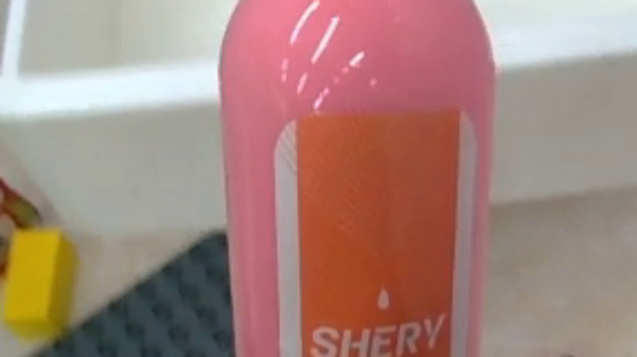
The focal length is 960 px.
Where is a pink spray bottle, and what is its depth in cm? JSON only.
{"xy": [354, 49], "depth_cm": 9.8}
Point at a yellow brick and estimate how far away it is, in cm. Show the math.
Position in the image: (41, 269)
Endpoints: (30, 338), (47, 228)
Apparent size = √((47 - 30)² + (338 - 228)²) = 111 px
Actual size ≈ 5.6 cm
Depth = focal length · actual size / apparent size = 960 · 5.6 / 111 = 48.4 cm
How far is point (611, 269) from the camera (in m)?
0.47
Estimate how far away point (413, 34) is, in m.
0.10
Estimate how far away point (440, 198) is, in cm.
10.6
